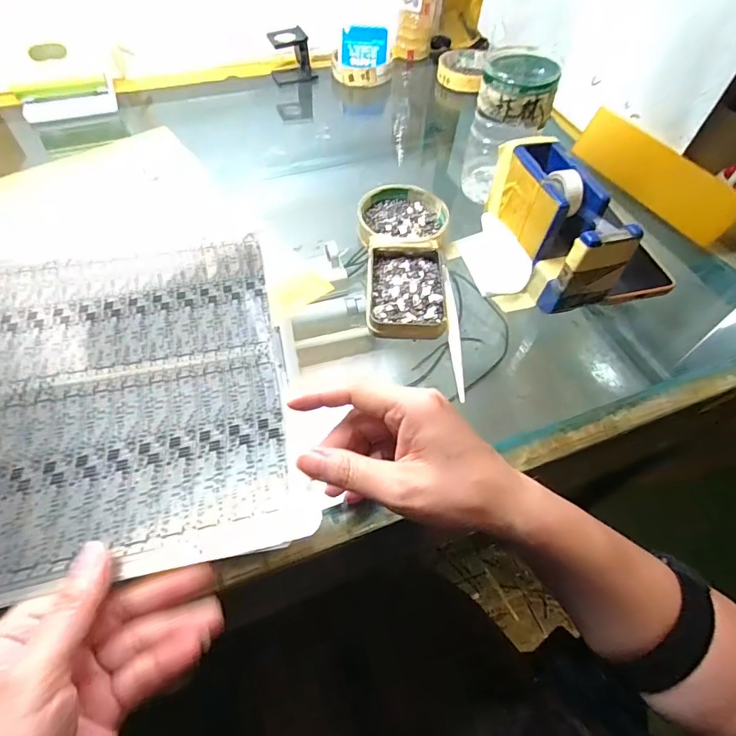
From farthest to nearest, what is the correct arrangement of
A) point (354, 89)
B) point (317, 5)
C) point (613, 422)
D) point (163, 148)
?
point (317, 5) → point (354, 89) → point (163, 148) → point (613, 422)

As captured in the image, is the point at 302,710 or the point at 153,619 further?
the point at 302,710

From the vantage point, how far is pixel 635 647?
0.801 feet

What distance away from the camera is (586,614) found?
255 mm

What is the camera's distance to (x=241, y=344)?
1.070 ft

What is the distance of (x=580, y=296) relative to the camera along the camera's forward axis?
0.335m

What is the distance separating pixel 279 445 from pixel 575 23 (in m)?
0.586

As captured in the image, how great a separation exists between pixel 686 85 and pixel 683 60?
23 mm

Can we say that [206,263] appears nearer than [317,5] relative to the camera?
Yes

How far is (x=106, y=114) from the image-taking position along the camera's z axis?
54.4 cm

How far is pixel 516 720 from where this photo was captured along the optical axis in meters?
0.375

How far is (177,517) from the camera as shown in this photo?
23.8 centimetres

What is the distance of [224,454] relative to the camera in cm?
26.6

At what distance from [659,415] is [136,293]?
415 mm

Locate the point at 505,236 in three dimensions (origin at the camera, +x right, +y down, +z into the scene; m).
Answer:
(0.116, -0.111, 0.365)

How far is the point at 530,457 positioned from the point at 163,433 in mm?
243

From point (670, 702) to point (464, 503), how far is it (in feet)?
0.596

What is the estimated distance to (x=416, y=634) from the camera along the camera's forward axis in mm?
450

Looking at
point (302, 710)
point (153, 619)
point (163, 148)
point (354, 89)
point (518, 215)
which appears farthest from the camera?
point (354, 89)

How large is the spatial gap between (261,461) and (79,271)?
0.820ft

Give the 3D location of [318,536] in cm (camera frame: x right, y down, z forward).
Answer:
(-3.0, 10.1, 26.0)

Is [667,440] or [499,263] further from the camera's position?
[667,440]

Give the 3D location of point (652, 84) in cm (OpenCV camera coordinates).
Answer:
(28.7, -28.7, 43.7)
